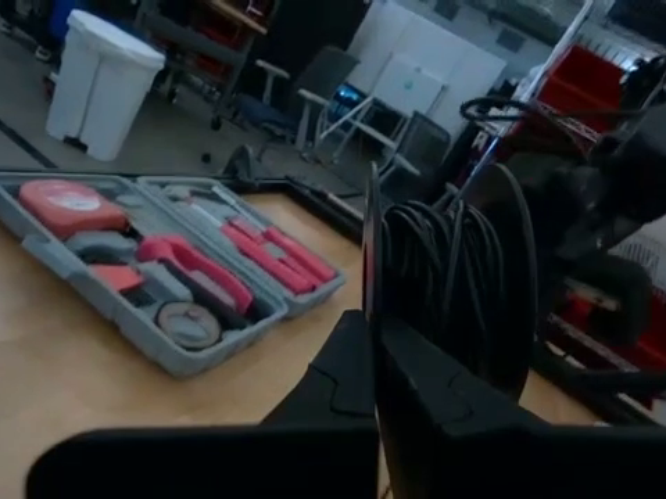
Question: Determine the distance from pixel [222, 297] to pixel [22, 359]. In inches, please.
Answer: They're about 5.3 inches apart.

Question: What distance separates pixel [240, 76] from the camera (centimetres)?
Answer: Close to 352.3 centimetres.

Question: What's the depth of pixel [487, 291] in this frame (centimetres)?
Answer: Around 11.6 centimetres.

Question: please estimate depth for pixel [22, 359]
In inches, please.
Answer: 8.8 inches.

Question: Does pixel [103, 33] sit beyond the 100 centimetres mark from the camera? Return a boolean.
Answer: true

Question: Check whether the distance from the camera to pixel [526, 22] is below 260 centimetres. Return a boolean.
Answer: false

